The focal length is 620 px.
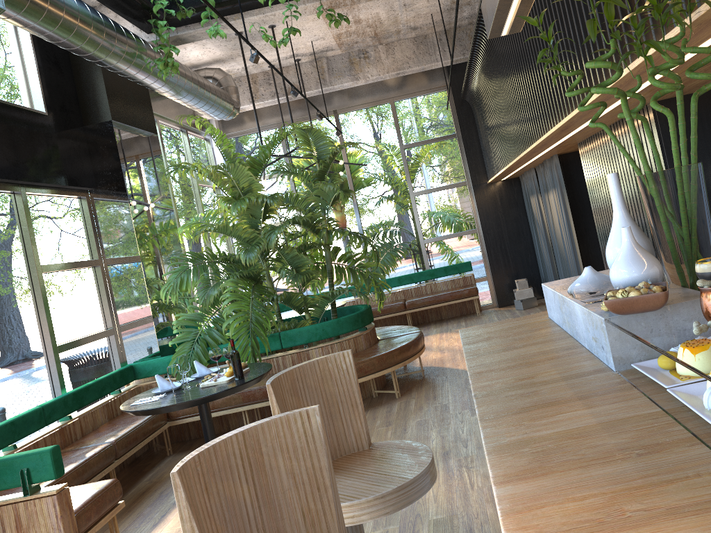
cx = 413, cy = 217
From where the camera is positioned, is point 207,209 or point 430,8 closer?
point 430,8

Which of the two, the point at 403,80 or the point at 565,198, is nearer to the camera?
the point at 565,198

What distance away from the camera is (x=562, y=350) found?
81.8 inches

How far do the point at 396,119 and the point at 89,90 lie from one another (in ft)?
16.7

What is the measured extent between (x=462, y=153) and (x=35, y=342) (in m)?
6.85

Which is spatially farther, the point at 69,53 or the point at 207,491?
the point at 69,53

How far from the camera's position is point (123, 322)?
20.3 ft

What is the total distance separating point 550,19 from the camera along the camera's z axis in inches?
155

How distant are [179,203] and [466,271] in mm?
4530

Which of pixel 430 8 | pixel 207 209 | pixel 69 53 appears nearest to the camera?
pixel 69 53

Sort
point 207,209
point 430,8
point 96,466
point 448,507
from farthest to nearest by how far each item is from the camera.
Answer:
point 207,209, point 430,8, point 96,466, point 448,507

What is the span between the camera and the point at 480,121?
9374mm

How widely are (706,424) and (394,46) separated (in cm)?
897

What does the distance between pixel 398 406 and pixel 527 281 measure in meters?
4.27

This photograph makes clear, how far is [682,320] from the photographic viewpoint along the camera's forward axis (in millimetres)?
1491

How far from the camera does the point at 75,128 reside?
6054mm

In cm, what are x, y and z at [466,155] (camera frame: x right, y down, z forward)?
(85, -101, 1010)

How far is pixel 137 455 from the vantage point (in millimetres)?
5807

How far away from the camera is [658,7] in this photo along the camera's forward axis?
1.74 metres

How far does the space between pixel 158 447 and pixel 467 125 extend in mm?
6528

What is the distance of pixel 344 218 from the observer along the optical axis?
10.4m

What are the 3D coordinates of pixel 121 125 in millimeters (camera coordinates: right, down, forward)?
(-3036, -955, 6397)

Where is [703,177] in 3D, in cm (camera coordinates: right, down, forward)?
(89, -12, 191)
